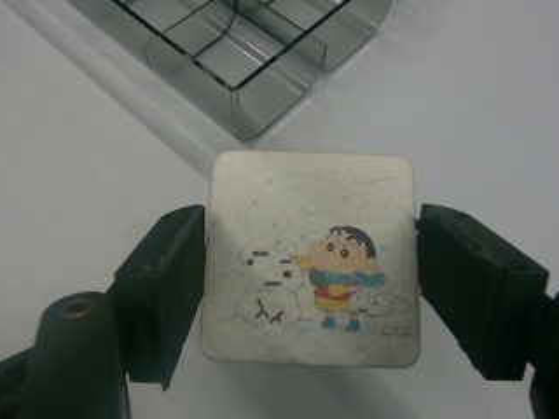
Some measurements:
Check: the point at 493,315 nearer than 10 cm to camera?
yes
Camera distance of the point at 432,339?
15.4 cm
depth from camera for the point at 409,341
8.9 cm
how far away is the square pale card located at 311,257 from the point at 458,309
3.4 cm
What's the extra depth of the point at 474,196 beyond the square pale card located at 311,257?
8.7 cm
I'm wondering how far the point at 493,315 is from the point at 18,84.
23.3 cm
